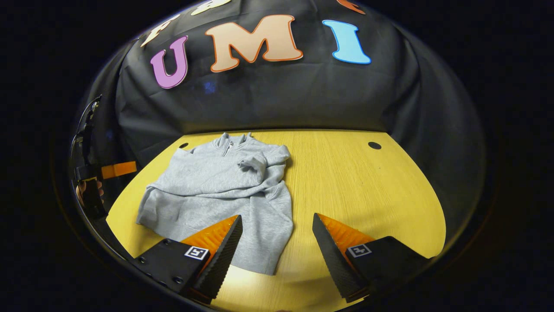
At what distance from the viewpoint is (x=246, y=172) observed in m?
0.324

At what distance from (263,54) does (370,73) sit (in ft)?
1.469

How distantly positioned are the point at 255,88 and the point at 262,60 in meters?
0.140

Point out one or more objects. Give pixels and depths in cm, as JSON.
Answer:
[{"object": "grey garment", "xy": [220, 190], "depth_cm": 29.8}]

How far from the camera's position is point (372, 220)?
0.213m

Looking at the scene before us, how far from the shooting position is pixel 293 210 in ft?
0.899

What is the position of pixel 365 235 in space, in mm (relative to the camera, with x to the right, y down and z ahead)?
(73, 72, 82)

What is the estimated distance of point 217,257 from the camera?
0.209 feet

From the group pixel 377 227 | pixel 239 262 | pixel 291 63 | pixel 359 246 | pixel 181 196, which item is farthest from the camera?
pixel 291 63

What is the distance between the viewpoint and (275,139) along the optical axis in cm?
55.1

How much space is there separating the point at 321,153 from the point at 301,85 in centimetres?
31.3

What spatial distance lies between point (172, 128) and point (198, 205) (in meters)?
0.636

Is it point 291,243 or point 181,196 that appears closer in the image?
point 291,243

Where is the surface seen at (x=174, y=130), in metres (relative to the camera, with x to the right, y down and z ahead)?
(-0.608, -0.196, 0.636)

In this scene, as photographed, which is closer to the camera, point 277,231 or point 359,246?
point 359,246

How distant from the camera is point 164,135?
1.980 ft

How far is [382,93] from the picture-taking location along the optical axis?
41.4cm

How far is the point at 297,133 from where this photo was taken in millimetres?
578
